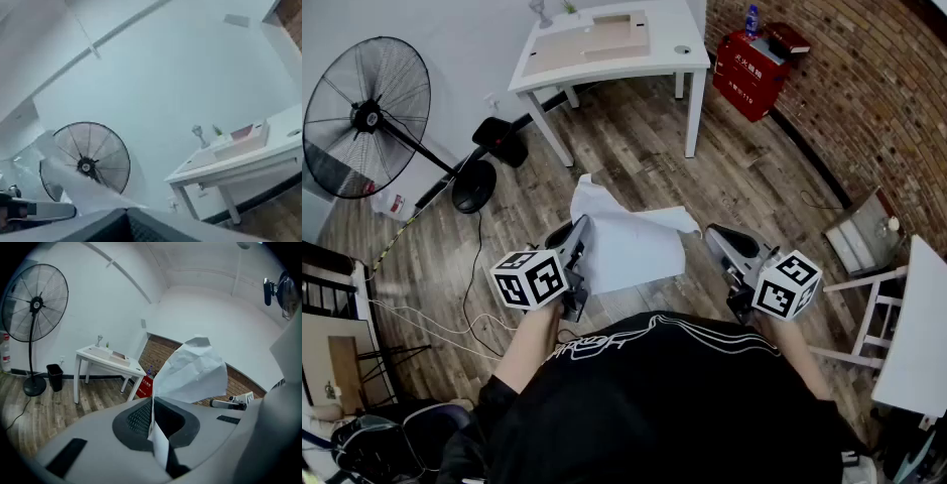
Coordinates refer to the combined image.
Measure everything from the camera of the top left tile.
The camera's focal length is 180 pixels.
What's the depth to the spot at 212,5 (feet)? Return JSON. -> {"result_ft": 4.7}
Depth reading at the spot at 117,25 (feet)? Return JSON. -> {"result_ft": 5.2}
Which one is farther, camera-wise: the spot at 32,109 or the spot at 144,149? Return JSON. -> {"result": "spot at 32,109"}
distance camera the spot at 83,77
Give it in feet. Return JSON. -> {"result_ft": 5.6}
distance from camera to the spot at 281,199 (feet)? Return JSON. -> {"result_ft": 4.2}
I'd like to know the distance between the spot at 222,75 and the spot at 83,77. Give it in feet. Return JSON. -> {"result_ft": 4.4}
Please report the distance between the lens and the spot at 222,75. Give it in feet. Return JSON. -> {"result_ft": 4.8}
